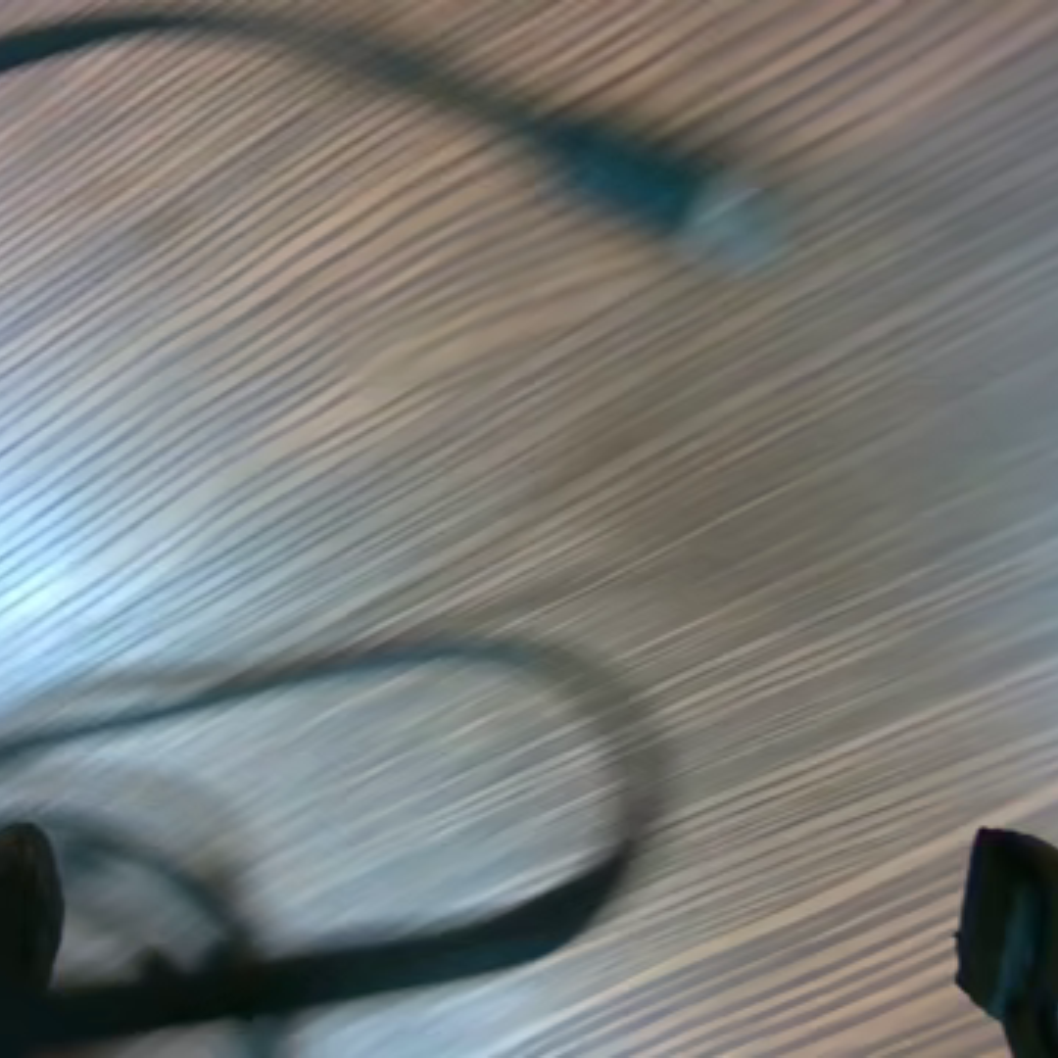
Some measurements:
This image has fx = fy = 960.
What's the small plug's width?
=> 0.014 metres
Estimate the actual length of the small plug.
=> 0.046 metres
